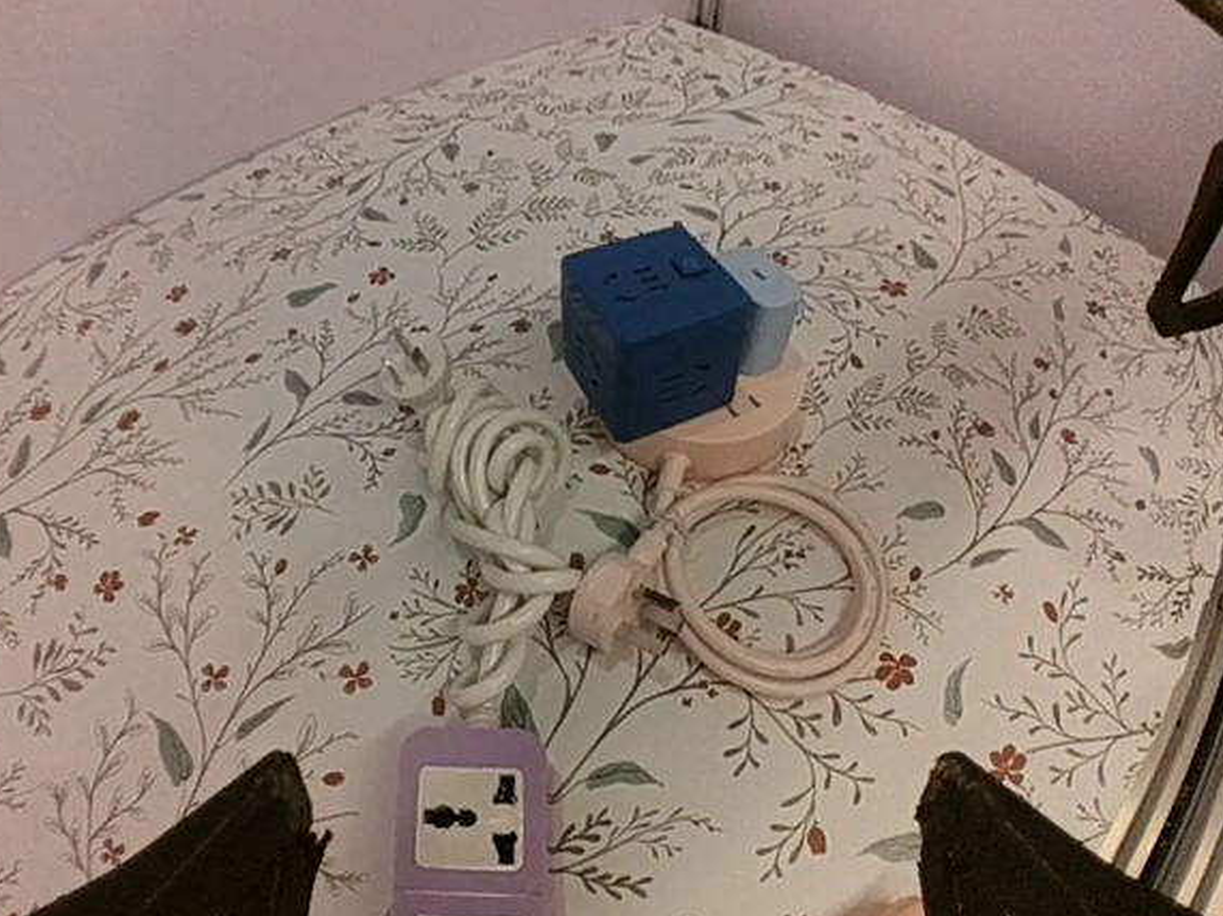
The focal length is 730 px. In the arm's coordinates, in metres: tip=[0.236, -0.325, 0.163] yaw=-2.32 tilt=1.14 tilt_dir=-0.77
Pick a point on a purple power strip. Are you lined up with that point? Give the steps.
Purple power strip: pixel (475, 893)
Going straight down, the gripper lands at: (593, 895)
Error right in the picture ≈ -0.037 m
Error up in the picture ≈ -0.004 m
Picture right, in the arm's axes = (cos(yaw), sin(yaw)) = (cos(-2.32), sin(-2.32)) = (-0.681, -0.732)
Picture up, in the arm's axes = (-sin(yaw), cos(yaw)) = (0.732, -0.681)
Move = error right × picture right + error up × picture up = -0.037 × (-0.681, -0.732) + (-0.004) × (0.732, -0.681) = (0.022, 0.030) m
Goal = tip + move = (0.236, -0.325) + (0.022, 0.030) = (0.258, -0.295) m
Distance to move = √(0.022² + 0.030²) = 0.037 m
Lined up (within 0.02 m)? 0.037 ≥ 0.02, so no
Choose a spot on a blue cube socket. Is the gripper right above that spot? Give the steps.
Blue cube socket: pixel (655, 314)
Going straight down, the gripper lands at: (593, 895)
Error right in the picture ≈ 0.018 m
Error up in the picture ≈ 0.189 m
Picture right, in the arm's axes = (cos(yaw), sin(yaw)) = (cos(-2.32), sin(-2.32)) = (-0.681, -0.732)
Picture up, in the arm's axes = (-sin(yaw), cos(yaw)) = (0.732, -0.681)
Move = error right × picture right + error up × picture up = 0.018 × (-0.681, -0.732) + 0.189 × (0.732, -0.681) = (0.126, -0.142) m
Goal = tip + move = (0.236, -0.325) + (0.126, -0.142) = (0.362, -0.467) m
Distance to move = √(0.126² + (-0.142)²) = 0.190 m
Lined up (within 0.02 m)? 0.190 ≥ 0.02, so no
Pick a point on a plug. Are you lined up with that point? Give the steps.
Plug: pixel (612, 612)
Going straight down, the gripper lands at: (593, 895)
Error right in the picture ≈ 0.004 m
Error up in the picture ≈ 0.097 m
Picture right, in the arm's axes = (cos(yaw), sin(yaw)) = (cos(-2.32), sin(-2.32)) = (-0.681, -0.732)
Picture up, in the arm's axes = (-sin(yaw), cos(yaw)) = (0.732, -0.681)
Move = error right × picture right + error up × picture up = 0.004 × (-0.681, -0.732) + 0.097 × (0.732, -0.681) = (0.068, -0.069) m
Goal = tip + move = (0.236, -0.325) + (0.068, -0.069) = (0.304, -0.394) m
Distance to move = √(0.068² + (-0.069)²) = 0.097 m
Lined up (within 0.02 m)? 0.097 ≥ 0.02, so no
